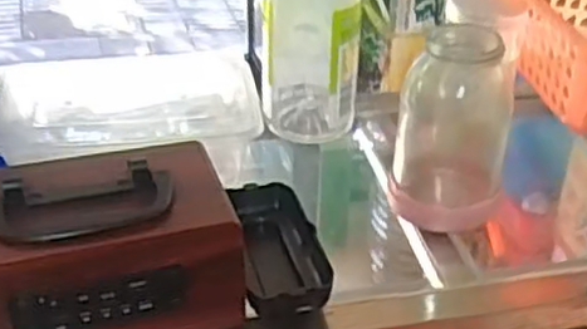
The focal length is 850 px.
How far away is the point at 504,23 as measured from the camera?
0.63 metres

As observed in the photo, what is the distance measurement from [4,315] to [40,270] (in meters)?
0.03

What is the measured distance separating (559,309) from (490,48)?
0.977 feet

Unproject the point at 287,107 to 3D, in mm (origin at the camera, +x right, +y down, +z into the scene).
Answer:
(-4, -45, 681)

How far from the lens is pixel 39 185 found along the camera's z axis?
45.9cm

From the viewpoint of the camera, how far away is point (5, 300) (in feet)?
1.40

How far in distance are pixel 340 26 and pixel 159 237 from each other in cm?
23.8

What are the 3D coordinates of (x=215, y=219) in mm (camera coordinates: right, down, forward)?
(-40, 29, 453)

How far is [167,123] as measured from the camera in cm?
60.8

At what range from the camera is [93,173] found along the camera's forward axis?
0.47 m

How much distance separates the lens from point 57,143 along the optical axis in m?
0.57

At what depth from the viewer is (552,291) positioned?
28.65 inches

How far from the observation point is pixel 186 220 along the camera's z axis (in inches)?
17.71

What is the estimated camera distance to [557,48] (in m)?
0.58

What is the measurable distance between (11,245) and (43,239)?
0.049 feet

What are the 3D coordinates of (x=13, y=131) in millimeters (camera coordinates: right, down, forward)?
(-179, -21, 570)
